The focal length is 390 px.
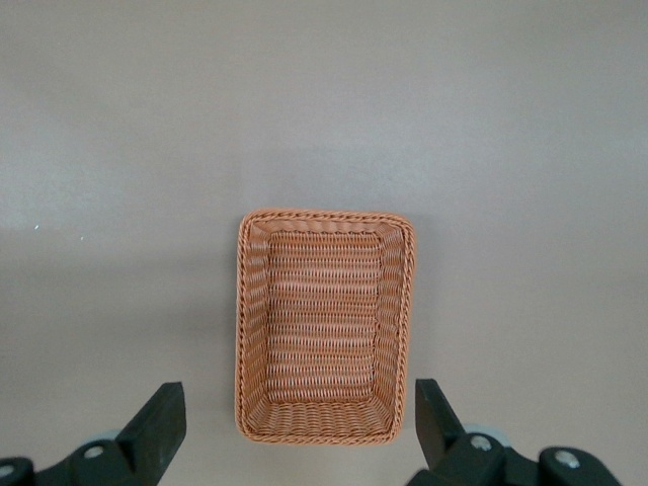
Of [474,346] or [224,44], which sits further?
[474,346]

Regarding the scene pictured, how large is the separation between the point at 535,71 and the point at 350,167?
0.308 m

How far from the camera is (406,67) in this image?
0.574m

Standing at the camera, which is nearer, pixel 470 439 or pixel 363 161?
pixel 470 439

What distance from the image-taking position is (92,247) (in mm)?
596

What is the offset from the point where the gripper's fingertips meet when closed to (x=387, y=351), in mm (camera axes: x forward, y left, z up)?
(418, -101, -100)

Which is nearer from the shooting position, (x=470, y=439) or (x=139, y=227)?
(x=470, y=439)

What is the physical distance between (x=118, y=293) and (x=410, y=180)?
0.480m

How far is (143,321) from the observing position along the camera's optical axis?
60.8cm

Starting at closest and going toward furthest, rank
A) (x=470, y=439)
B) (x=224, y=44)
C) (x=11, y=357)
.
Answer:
(x=470, y=439), (x=224, y=44), (x=11, y=357)

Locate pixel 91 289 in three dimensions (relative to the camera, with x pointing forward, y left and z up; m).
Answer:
(0.603, 0.364, -0.069)

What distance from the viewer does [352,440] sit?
556 mm

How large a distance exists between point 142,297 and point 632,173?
0.777 meters

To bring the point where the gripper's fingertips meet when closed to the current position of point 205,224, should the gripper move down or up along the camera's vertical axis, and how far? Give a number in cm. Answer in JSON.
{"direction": "up", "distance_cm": 9.1}

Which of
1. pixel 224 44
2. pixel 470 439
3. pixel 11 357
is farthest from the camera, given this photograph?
pixel 11 357

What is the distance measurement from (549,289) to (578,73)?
1.074ft

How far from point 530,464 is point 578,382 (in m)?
0.652

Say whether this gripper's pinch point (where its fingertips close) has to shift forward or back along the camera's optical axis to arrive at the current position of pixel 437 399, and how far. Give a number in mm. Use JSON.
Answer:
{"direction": "back", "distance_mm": 34}

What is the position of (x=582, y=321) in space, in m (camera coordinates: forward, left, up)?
(0.616, -0.407, -0.122)

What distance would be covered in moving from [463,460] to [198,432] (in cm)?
63.1

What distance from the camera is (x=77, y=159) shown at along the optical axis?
1.907 feet

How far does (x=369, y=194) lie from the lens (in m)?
0.593

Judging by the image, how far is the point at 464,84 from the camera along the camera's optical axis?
0.577 metres

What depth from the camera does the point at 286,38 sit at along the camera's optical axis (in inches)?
22.34

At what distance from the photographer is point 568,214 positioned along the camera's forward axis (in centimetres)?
59.9

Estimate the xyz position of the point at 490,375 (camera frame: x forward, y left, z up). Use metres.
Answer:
(0.623, -0.262, -0.209)

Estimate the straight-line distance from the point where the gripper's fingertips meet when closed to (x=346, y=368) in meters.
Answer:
0.469
